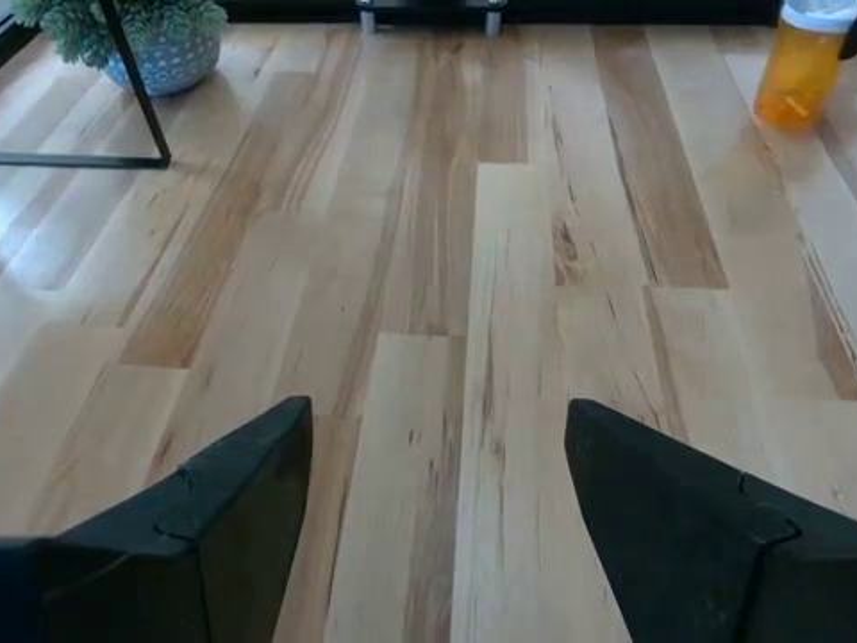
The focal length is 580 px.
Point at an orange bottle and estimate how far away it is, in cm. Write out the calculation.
Pixel: (800, 74)
Endpoints: (774, 48), (838, 70)
Span in pixels = sqrt((838 - 774)**2 + (70 - 48)**2) = 68 px
Physical span ~ 4.0 cm
Distance from the camera = focal length * physical span / span in pixels = 580 * 4.0 / 68 = 34.1 cm
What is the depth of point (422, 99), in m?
0.43
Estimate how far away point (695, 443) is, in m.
0.25
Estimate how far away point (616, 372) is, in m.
0.27
